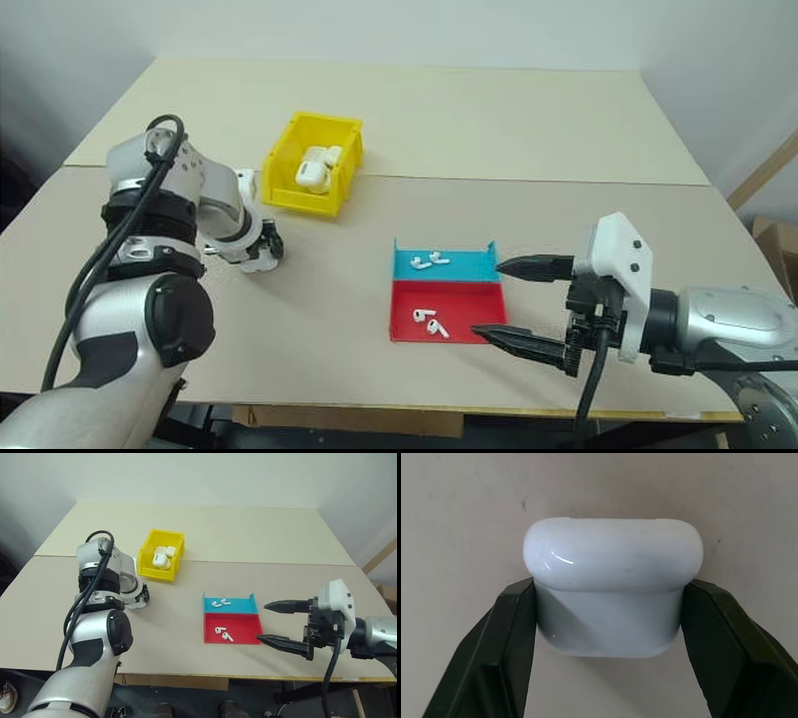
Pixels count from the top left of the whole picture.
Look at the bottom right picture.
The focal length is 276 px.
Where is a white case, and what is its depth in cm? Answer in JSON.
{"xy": [613, 584], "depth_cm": 7.8}
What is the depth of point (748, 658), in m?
0.06
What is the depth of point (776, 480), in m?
0.09
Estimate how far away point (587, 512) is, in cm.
9.9
